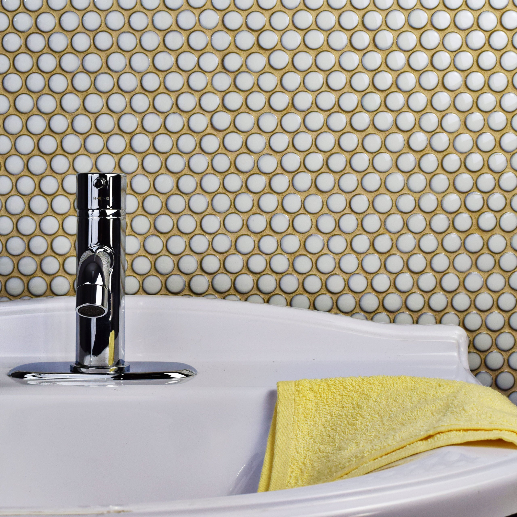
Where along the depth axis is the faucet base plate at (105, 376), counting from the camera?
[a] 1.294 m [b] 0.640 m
[b] 0.640 m
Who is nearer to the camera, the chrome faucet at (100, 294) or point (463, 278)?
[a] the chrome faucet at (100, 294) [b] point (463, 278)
[a] the chrome faucet at (100, 294)
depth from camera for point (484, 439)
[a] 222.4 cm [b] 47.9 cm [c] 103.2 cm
[b] 47.9 cm
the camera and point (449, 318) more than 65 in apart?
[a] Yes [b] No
[b] No
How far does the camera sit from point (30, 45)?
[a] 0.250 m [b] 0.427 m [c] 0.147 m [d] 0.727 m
[d] 0.727 m
